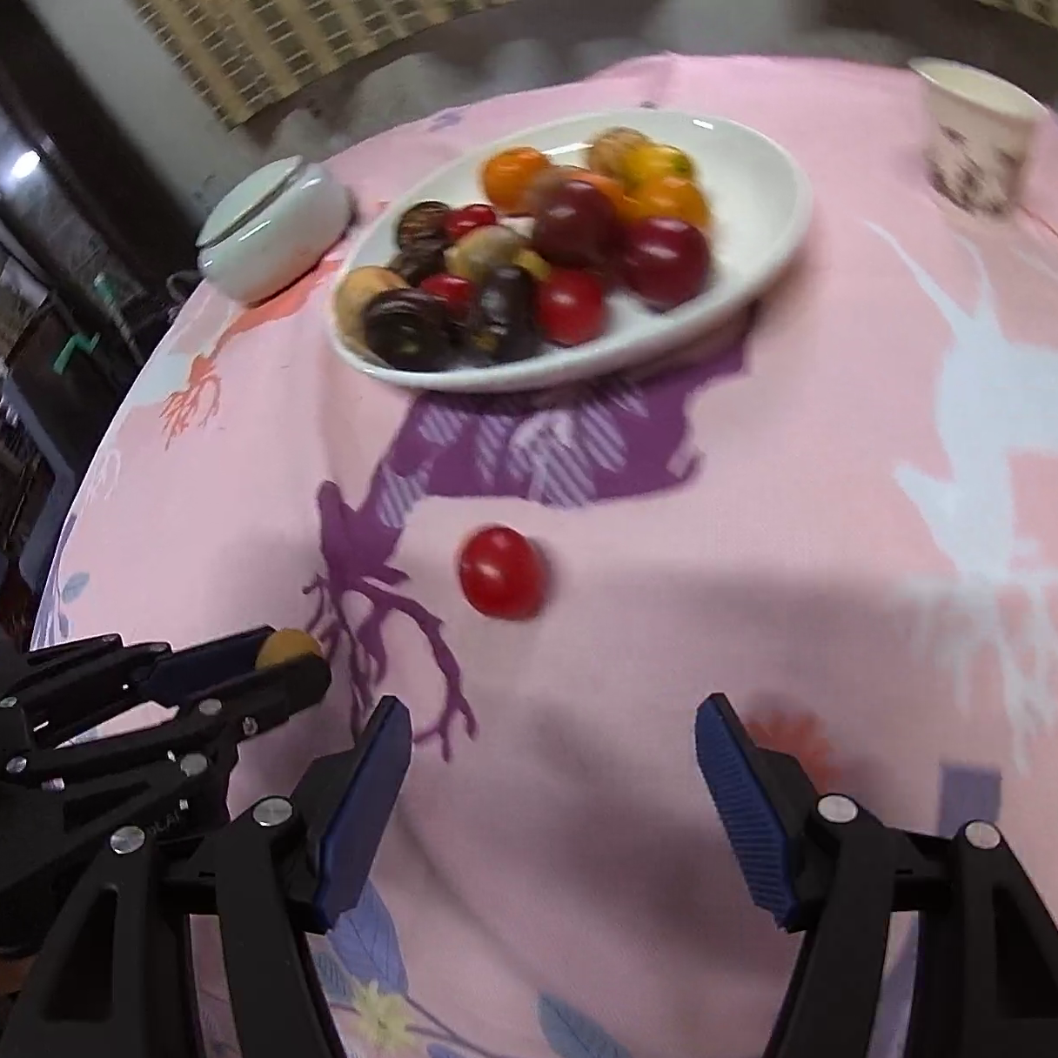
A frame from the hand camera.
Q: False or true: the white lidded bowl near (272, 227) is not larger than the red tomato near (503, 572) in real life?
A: false
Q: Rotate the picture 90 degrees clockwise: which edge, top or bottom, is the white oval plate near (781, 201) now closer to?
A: bottom
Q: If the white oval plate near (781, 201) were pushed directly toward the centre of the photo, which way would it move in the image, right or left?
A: left
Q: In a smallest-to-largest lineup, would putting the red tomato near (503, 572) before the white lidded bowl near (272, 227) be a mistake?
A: no
